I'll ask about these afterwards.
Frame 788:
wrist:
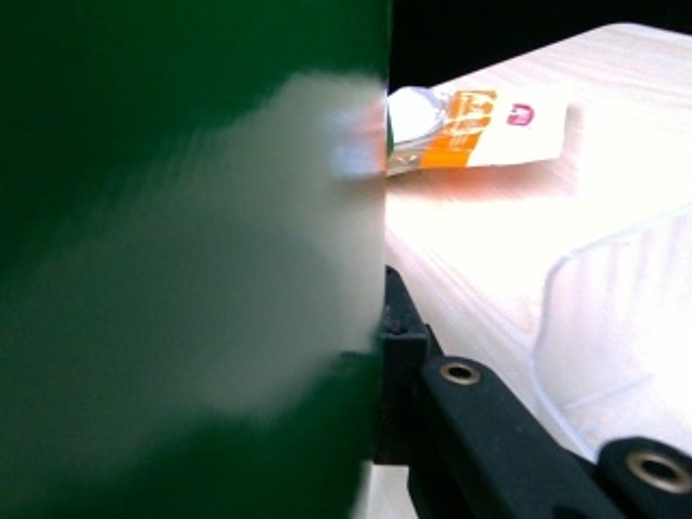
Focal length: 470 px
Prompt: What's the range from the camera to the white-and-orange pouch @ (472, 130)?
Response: 40.2cm

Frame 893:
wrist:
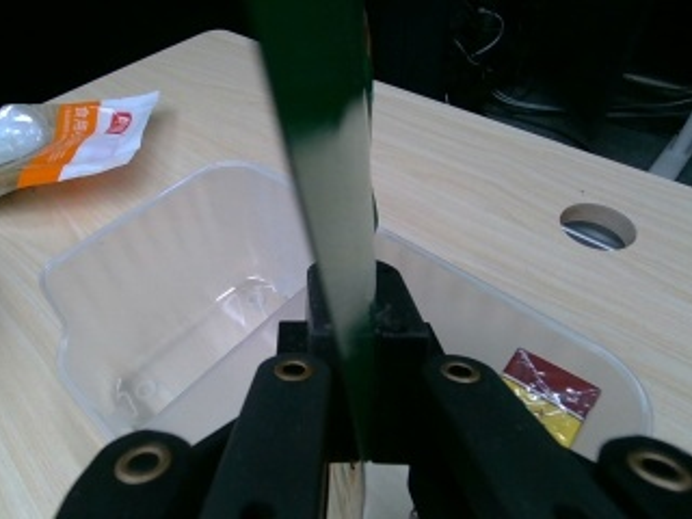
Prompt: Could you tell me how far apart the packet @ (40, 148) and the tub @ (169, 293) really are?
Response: 23.8cm

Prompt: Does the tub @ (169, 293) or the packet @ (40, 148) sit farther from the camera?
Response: the packet

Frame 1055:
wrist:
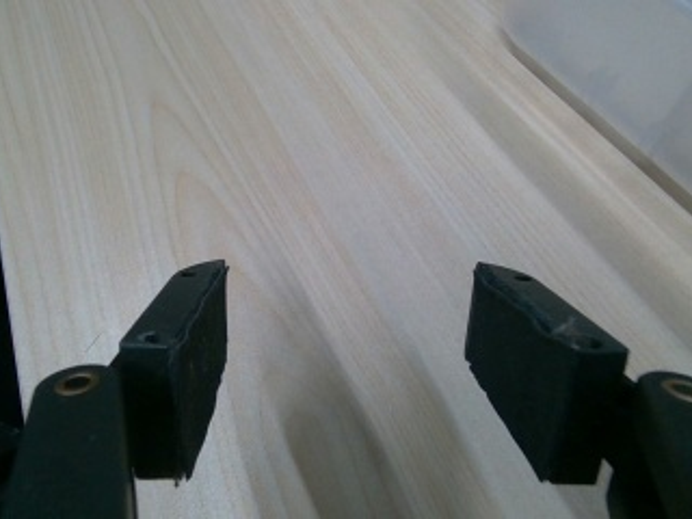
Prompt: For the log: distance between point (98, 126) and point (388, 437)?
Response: 16.1cm

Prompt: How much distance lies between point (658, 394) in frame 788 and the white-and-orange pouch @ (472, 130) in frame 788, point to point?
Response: 24.2cm

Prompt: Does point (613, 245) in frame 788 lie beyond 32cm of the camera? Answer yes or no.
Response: no

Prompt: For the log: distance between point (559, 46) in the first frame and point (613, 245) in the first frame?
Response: 44.8cm

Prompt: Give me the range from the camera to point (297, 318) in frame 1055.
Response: 14.2cm

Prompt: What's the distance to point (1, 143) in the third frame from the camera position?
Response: 18.0cm

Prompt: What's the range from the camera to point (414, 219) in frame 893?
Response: 36.0cm

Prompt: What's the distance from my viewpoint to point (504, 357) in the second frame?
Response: 21.3cm

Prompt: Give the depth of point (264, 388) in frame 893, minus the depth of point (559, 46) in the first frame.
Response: -48.3cm

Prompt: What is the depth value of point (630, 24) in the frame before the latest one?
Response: 137.0cm

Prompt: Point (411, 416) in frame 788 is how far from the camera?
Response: 8.2cm

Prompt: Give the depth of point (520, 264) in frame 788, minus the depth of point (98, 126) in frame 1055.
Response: 13.0cm

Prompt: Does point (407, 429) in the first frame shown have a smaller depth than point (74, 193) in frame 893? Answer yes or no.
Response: yes

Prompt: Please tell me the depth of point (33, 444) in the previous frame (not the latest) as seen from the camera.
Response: 24.5cm

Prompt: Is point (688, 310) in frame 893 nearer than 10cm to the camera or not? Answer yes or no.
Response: no

